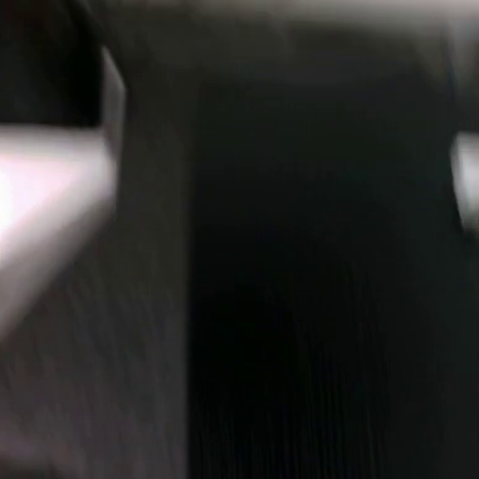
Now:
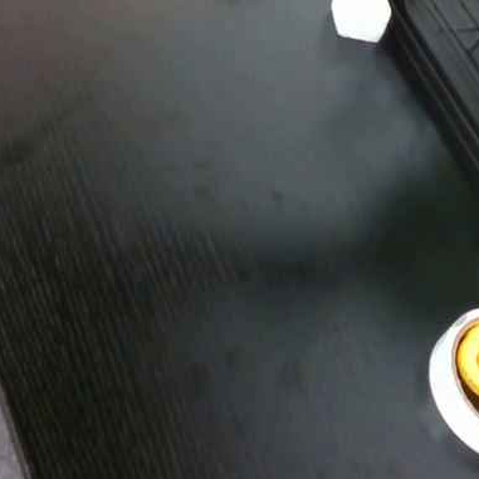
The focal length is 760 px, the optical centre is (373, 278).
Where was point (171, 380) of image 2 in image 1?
out of view
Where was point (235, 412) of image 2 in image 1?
out of view
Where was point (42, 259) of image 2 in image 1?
[241, 458]
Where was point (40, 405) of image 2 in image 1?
out of view
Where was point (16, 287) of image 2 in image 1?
out of view
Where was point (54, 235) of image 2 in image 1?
[255, 438]
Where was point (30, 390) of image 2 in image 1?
out of view
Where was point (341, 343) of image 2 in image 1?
out of view
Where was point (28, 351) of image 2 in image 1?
out of view
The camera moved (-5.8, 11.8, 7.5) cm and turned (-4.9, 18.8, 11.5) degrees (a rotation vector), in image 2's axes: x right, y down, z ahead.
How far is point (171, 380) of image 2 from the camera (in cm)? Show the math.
Same point in image 1: out of view, so can't triangulate
Depth ≈ 38.1 cm
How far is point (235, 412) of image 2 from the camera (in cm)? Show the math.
Same point in image 1: out of view, so can't triangulate
Depth ≈ 38.6 cm
